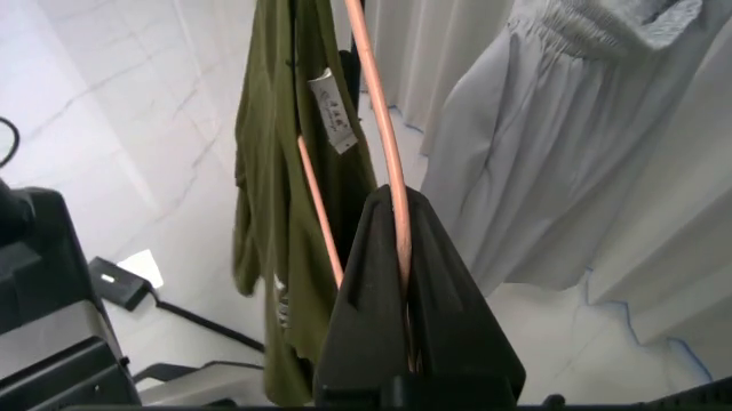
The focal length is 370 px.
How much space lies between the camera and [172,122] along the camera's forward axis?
5.405 ft

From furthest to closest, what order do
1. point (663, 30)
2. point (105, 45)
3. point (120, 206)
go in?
1. point (105, 45)
2. point (120, 206)
3. point (663, 30)

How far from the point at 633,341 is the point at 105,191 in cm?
188.3

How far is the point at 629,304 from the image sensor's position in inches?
44.84

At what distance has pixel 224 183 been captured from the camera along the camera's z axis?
144.9 cm

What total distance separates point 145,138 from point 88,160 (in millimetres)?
225

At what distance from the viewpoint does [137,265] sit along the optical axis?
1186mm

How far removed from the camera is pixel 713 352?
103.3 centimetres

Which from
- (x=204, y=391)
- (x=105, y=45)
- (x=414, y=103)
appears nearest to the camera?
(x=204, y=391)

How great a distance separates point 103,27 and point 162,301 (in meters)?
1.864

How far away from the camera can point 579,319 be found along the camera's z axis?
118.4cm

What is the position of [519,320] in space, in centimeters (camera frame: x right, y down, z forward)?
(49.2, 37.1, 116.5)

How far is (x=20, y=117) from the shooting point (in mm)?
1558

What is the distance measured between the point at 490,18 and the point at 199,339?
1.303 m

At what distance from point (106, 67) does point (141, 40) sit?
0.308 m

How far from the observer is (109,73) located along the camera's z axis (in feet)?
6.003

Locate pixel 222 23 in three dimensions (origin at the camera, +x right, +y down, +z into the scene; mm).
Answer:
(-881, -1119, 2282)

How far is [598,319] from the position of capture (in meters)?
1.186

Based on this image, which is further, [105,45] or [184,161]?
[105,45]

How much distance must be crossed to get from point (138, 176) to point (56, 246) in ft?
3.633

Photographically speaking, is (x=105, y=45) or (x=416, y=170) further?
(x=105, y=45)

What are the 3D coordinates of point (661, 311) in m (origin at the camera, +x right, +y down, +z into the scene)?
(0.850, 0.310, 1.044)

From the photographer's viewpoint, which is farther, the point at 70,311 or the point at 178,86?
the point at 178,86
